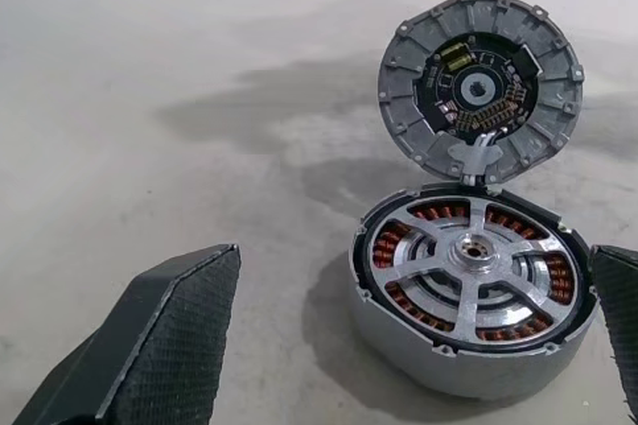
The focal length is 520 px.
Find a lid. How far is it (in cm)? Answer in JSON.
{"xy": [480, 75], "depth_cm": 20.7}
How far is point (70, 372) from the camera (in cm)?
6.2
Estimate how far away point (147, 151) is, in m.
0.275
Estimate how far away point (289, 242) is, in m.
0.222
